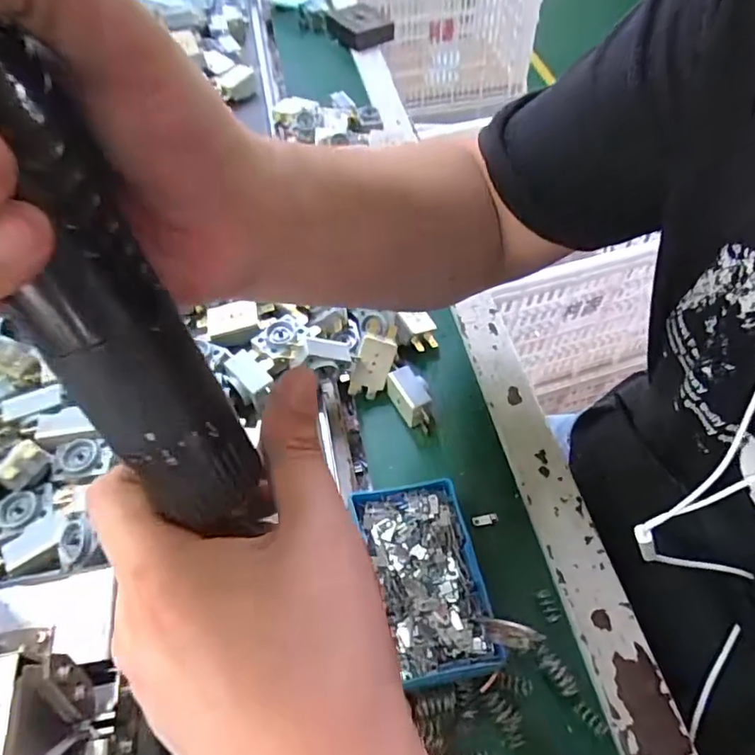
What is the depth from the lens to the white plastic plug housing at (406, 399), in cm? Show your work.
Edge pixels: (392, 370), (428, 433)
Actual size parallel to the image plane ~ 5.5 cm
Apparent size = sqrt((428 - 392)**2 + (433 - 370)**2) = 73 px
Focal length ~ 550 px
Depth = focal length * actual size / apparent size = 550 * 5.5 / 73 = 41.4 cm
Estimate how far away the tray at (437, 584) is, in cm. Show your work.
Edge pixels: (401, 486), (458, 682)
Actual size parallel to the image plane ~ 12.5 cm
Apparent size = sqrt((458 - 401)**2 + (682 - 486)**2) = 204 px
Depth = focal length * actual size / apparent size = 550 * 12.5 / 204 = 33.7 cm
